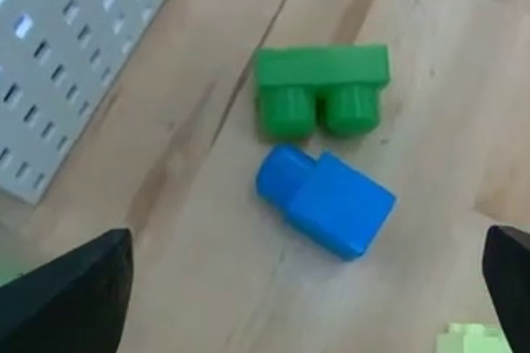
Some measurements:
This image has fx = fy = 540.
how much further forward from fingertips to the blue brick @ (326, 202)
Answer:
It's 4.5 inches.
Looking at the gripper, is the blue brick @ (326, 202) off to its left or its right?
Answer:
The blue brick @ (326, 202)? right.
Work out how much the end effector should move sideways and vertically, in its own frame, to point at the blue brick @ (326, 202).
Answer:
The gripper should go 0.6 inches to the right and 1.7 inches down.
